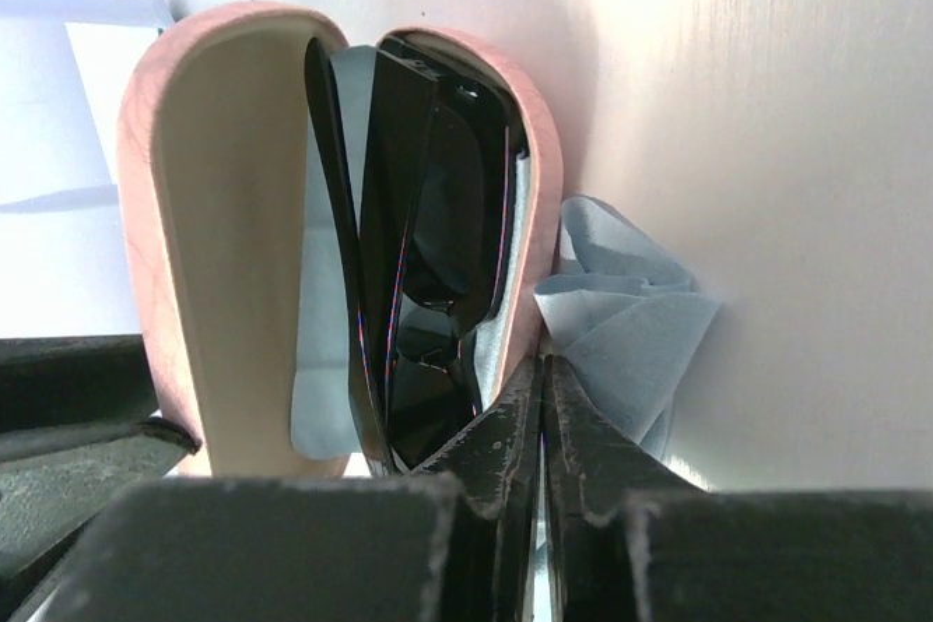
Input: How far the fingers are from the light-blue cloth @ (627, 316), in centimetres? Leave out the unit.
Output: 4
